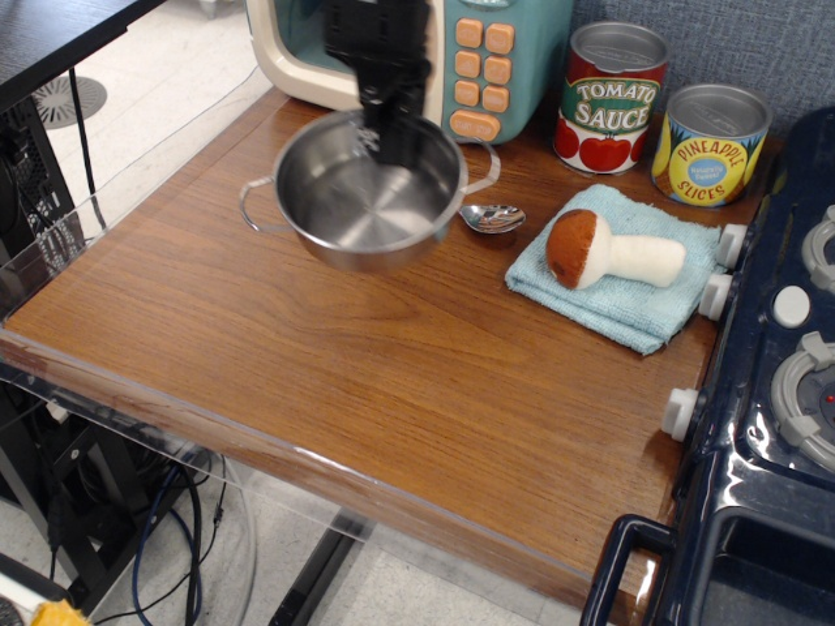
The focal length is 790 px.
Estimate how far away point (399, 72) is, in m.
0.394
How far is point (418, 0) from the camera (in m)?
0.379
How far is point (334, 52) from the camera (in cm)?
40.3
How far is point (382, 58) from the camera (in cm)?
40.0
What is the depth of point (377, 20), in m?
0.386
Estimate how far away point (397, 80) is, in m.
0.389
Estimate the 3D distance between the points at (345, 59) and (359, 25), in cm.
1.9
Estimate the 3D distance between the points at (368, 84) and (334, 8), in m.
0.041
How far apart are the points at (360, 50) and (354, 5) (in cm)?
2.3
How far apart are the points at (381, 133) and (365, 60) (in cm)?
3.8
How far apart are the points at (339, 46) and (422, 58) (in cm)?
4.2
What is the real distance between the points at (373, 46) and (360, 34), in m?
0.008
